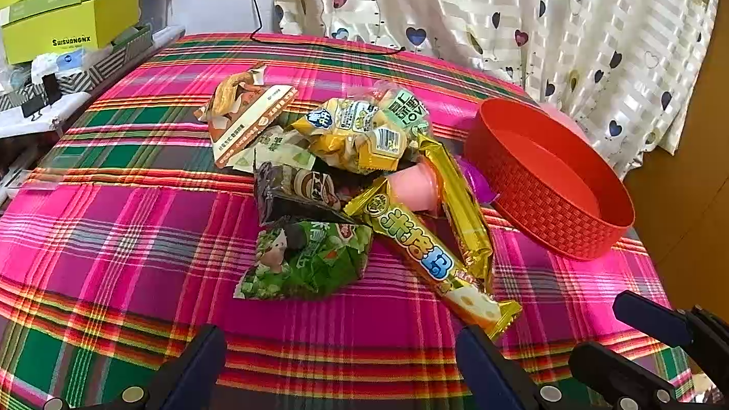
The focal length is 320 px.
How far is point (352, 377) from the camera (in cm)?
15.8
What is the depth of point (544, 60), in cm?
60.5
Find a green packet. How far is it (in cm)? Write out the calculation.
Location: (301, 260)
Edge pixels: (303, 221), (303, 298)
Apparent size = 298 - 221 = 77 px
True size ~ 4.2 cm
Depth = focal length * true size / apparent size = 320 * 4.2 / 77 = 17.5 cm
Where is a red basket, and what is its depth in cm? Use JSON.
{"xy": [532, 156], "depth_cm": 33.9}
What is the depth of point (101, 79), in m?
0.354
